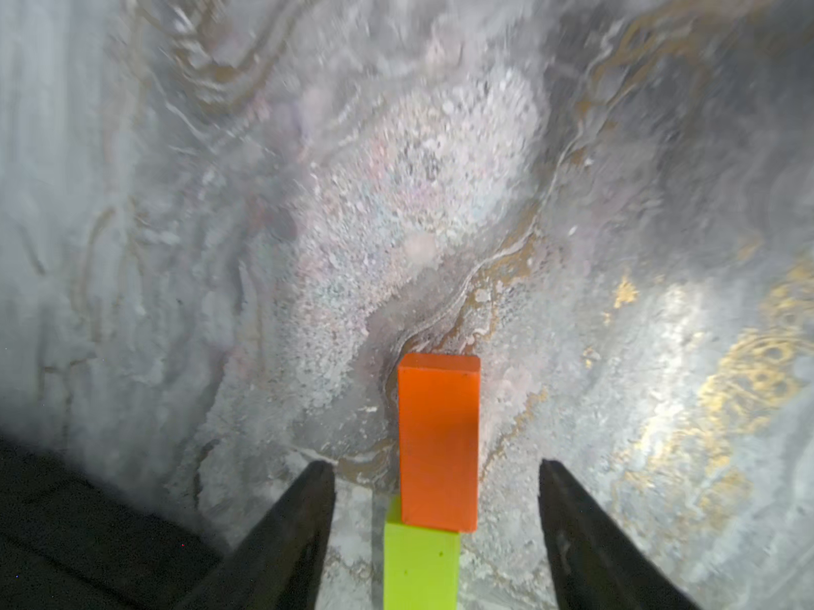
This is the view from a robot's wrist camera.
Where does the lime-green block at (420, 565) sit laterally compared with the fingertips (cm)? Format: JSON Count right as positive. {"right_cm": -0.7}
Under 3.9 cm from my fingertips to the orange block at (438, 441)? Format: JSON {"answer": true}
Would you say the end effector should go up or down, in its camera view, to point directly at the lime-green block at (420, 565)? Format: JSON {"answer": "down"}
